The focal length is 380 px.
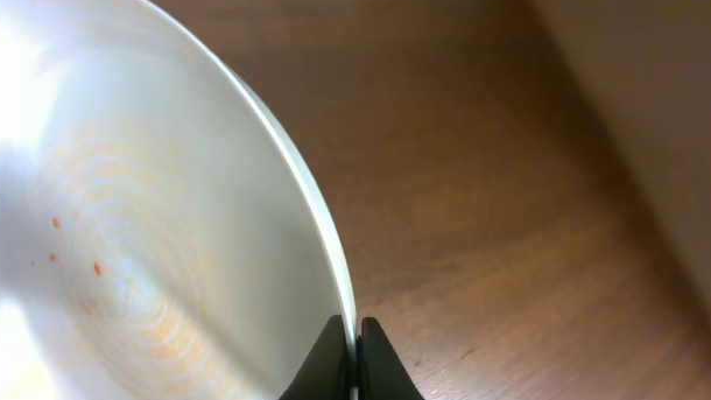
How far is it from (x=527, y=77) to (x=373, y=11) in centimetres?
24.4

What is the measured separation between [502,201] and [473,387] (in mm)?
201

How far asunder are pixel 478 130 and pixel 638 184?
0.945 ft

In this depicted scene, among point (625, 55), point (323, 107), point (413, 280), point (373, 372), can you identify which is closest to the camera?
point (373, 372)

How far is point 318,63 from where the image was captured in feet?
1.309

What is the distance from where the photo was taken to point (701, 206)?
504 mm

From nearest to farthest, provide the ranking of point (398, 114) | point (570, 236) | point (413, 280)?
point (413, 280) → point (398, 114) → point (570, 236)

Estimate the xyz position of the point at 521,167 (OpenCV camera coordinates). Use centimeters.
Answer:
(20.4, -4.0, 46.5)

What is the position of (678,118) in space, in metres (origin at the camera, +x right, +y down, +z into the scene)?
(0.432, -0.109, 0.503)

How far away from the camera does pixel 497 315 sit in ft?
1.224

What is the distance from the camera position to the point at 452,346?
34.2 cm

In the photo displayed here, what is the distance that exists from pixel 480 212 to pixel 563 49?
377 mm

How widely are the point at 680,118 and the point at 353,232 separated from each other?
0.484 meters

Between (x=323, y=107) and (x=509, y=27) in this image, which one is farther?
(x=509, y=27)

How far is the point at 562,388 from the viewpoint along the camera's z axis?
37.2cm

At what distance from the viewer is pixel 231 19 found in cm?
37.6

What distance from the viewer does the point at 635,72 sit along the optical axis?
0.532m

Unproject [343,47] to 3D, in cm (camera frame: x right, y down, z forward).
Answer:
(-1.4, -17.1, 42.1)

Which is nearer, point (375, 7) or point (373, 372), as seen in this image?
point (373, 372)

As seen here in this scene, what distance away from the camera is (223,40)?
14.29 inches

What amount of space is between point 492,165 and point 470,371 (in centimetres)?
23.0

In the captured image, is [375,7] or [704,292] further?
[704,292]

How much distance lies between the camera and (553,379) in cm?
37.2
